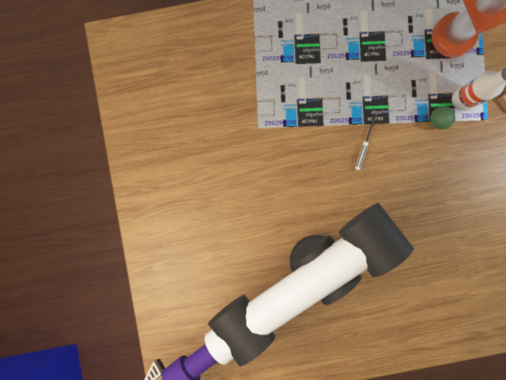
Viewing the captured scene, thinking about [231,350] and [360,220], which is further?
[231,350]

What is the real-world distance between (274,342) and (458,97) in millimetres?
750

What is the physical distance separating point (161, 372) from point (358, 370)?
479 mm

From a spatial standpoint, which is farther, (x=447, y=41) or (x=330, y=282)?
(x=447, y=41)

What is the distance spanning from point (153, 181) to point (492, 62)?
907 millimetres

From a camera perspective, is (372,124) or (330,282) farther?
(372,124)

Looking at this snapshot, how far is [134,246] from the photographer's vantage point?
1192 millimetres

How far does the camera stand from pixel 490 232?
118.6 cm

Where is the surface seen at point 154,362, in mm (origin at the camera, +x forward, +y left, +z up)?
(1044, 215, -378)

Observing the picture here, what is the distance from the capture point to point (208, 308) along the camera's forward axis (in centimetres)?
118.2

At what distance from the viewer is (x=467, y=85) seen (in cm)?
111.8

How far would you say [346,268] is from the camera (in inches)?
35.85

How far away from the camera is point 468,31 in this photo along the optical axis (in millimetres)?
1095

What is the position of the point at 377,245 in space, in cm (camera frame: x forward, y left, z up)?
(88.3, -23.0, -10.3)

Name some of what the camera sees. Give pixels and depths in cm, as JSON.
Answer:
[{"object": "ball", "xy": [443, 117], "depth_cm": 114.6}]

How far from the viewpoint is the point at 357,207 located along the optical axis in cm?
119.2

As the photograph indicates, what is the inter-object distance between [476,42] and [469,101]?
0.549ft

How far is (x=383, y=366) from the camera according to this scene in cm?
117.1
